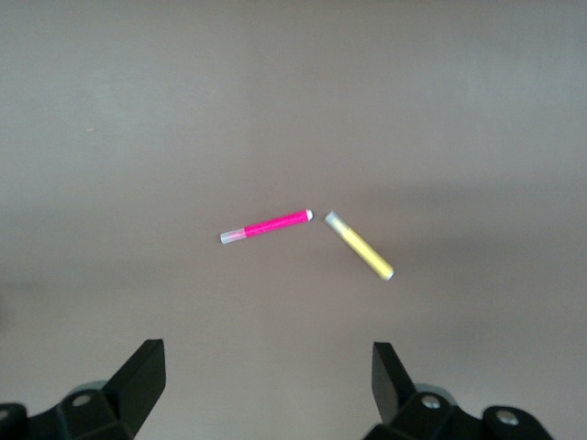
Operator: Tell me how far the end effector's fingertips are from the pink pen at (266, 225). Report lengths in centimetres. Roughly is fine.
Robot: 35cm
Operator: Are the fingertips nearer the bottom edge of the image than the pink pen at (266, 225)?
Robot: yes
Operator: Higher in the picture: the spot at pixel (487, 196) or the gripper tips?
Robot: the spot at pixel (487, 196)
